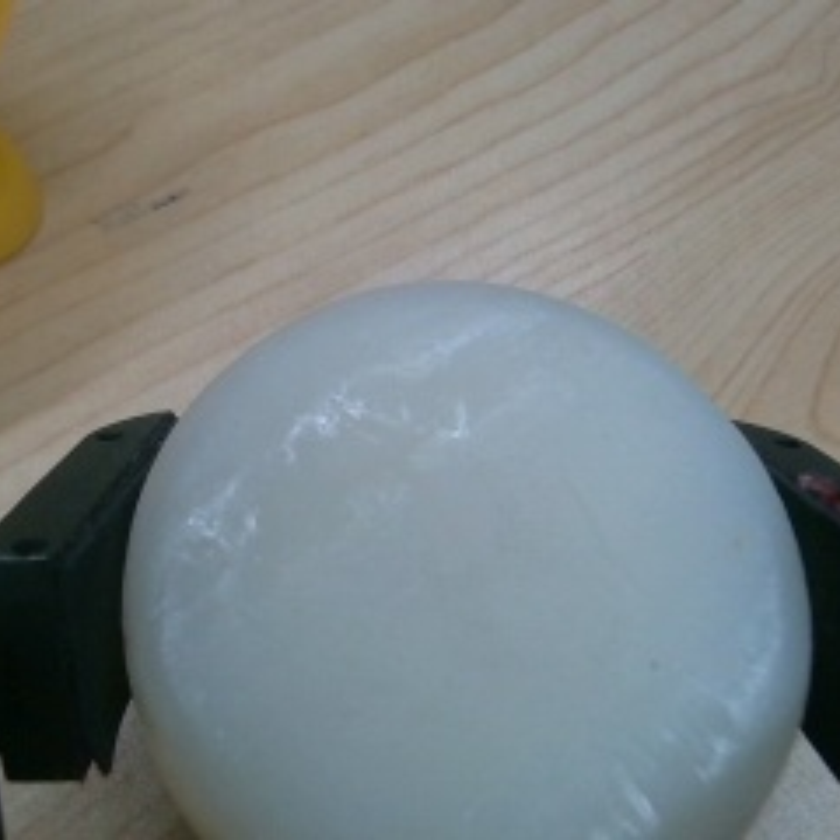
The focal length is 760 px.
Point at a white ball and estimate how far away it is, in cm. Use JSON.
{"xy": [467, 610], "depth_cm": 6.5}
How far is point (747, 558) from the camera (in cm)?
6.8
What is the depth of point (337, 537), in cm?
6.8
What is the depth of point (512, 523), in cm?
6.7
